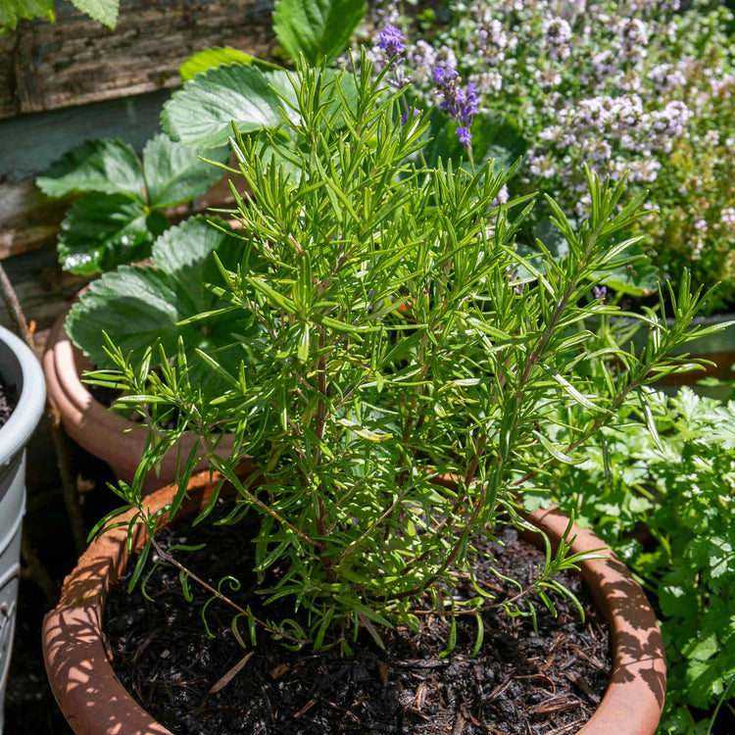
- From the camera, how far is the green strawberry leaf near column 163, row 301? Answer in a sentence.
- Judging by eye, the green strawberry leaf near column 163, row 301 is 826 millimetres from the camera.
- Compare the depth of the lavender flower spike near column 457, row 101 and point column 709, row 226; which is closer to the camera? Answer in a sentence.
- Depth-wise, of the lavender flower spike near column 457, row 101 and point column 709, row 226, the nearer is the lavender flower spike near column 457, row 101.
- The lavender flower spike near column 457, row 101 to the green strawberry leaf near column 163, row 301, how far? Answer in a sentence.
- The segment joining the lavender flower spike near column 457, row 101 and the green strawberry leaf near column 163, row 301 has a length of 243 millimetres.
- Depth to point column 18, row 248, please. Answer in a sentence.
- Measured from the camera, point column 18, row 248 is 881 millimetres away.
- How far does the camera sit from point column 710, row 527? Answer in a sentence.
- The z-distance from the camera to point column 710, row 527 is 728 millimetres.
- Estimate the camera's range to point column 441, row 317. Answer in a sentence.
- The camera sees point column 441, row 317 at a depth of 574 millimetres.
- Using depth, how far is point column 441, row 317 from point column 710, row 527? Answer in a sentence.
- From point column 441, row 317 to point column 710, row 527 it is 251 millimetres.
